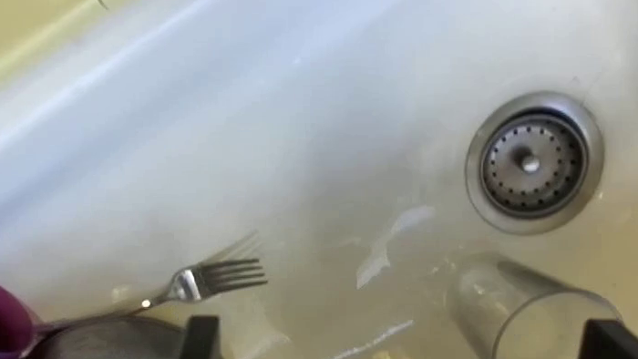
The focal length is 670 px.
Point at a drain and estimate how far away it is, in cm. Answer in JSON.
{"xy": [535, 148], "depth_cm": 52.0}
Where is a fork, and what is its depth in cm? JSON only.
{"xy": [207, 279], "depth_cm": 51.8}
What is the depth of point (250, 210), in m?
0.509
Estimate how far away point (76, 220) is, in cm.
49.6
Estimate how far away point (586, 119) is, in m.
0.514
